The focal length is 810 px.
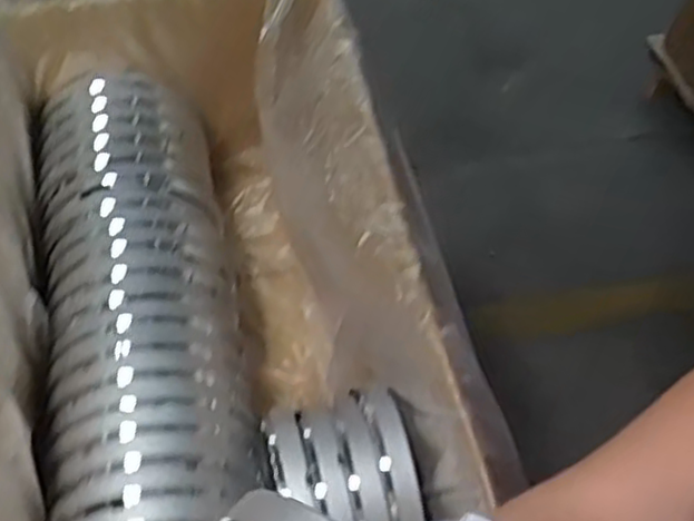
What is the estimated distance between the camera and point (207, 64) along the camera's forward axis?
2.060 feet

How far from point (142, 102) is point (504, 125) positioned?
3.649ft

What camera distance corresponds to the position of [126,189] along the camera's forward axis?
0.576 meters

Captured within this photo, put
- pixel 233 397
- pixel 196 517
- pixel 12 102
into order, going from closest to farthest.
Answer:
1. pixel 196 517
2. pixel 233 397
3. pixel 12 102

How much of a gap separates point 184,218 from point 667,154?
3.802 feet

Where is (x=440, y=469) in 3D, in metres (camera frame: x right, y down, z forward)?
(0.050, 0.116, 0.448)

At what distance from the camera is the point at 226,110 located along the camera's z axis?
2.172 feet

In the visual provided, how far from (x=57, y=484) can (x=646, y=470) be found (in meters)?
0.318

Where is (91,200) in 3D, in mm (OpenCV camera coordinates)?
(-186, -43, 571)

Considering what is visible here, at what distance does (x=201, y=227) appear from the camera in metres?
0.577

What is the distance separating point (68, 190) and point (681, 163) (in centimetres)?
118.5

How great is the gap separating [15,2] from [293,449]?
36.6 centimetres

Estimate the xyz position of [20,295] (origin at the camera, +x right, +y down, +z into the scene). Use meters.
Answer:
(-0.208, 0.022, 0.491)

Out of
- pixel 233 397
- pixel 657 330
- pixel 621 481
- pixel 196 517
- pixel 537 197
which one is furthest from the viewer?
pixel 537 197

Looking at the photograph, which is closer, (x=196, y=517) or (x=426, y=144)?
(x=196, y=517)

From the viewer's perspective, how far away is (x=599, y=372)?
1.382m

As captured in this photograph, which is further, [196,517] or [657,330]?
[657,330]

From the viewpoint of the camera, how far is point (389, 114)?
1649 millimetres

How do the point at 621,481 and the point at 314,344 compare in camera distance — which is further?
the point at 314,344

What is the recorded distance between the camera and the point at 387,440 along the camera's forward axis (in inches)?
19.22

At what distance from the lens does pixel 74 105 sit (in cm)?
62.2

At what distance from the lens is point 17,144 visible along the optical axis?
0.562m

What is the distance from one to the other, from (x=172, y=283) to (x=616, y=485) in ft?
0.991
